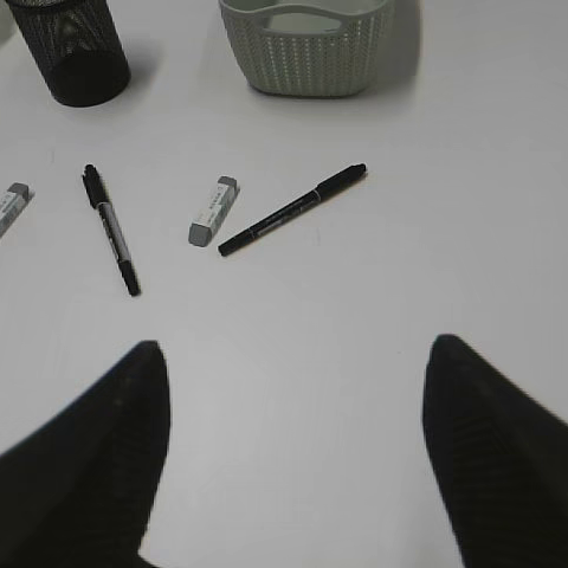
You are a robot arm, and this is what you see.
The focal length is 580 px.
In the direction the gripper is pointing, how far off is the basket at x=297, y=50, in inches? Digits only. 16.0
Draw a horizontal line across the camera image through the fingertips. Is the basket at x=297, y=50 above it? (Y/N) Y
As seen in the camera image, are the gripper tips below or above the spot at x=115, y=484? above
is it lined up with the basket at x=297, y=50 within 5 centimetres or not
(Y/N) Y
